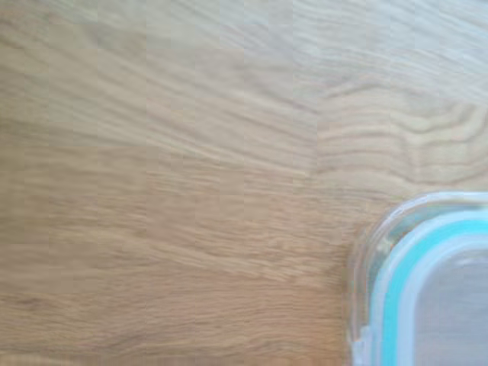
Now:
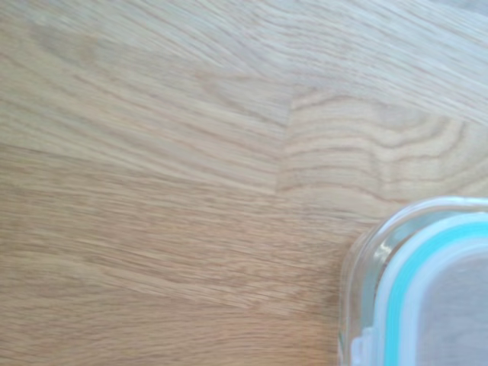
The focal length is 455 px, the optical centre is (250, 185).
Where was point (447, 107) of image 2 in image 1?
[473, 95]
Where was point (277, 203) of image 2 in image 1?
[311, 184]
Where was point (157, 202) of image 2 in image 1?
[199, 182]
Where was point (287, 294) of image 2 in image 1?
[321, 271]
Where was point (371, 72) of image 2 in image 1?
[399, 61]
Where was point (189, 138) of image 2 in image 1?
[228, 123]
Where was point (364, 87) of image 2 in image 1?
[392, 75]
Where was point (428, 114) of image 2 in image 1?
[455, 101]
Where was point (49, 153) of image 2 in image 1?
[102, 137]
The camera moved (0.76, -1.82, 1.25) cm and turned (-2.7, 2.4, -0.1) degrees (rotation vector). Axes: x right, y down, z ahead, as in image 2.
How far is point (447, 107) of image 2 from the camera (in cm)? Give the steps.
Match in image 1: (473, 95)
Lens distortion: small
Without the rotation = (473, 95) rotated by (2.7, -2.4, 0.1) degrees = (452, 75)
Shift in y = 75 - 107 = -32 px
Pixels from centre = 75 - 185 = -110 px
Depth = (focal length × move down - pixels from centre × move ahead) / shift = (455 × (-1.82) - (-110) × 1.25) / (-32) = (-828.1 - (-137.5)) / (-32) = -690.6 / (-32) = 21.6 cm
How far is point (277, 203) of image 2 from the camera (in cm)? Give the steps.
Match in image 1: (311, 184)
Lens distortion: small
Without the rotation = (311, 184) rotated by (2.7, -2.4, 0.1) degrees = (292, 163)
Shift in y = 163 - 203 = -40 px
Pixels from centre = 163 - 185 = -22 px
Depth = (focal length × move down - pixels from centre × move ahead) / shift = (455 × (-1.82) - (-22) × 1.25) / (-40) = (-828.1 - (-27.5)) / (-40) = -800.6 / (-40) = 20.0 cm
